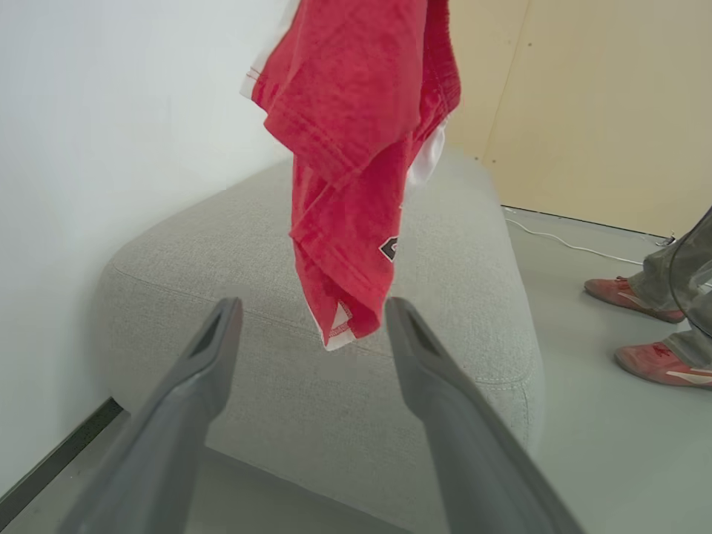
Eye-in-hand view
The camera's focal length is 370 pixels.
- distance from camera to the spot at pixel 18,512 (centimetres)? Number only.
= 43.2
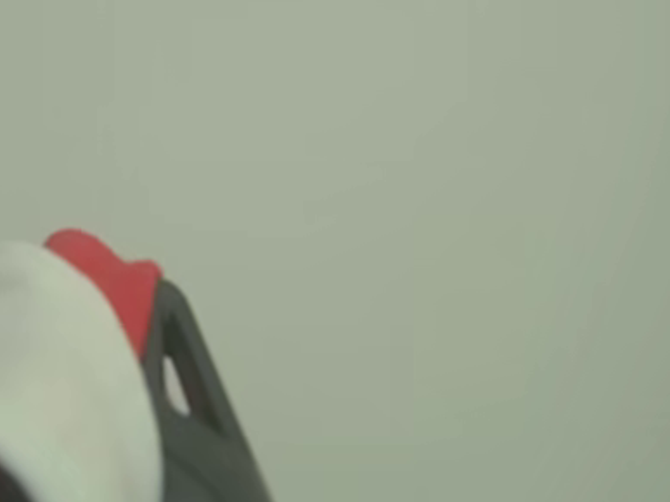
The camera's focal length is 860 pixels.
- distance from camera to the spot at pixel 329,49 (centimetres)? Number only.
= 47.6
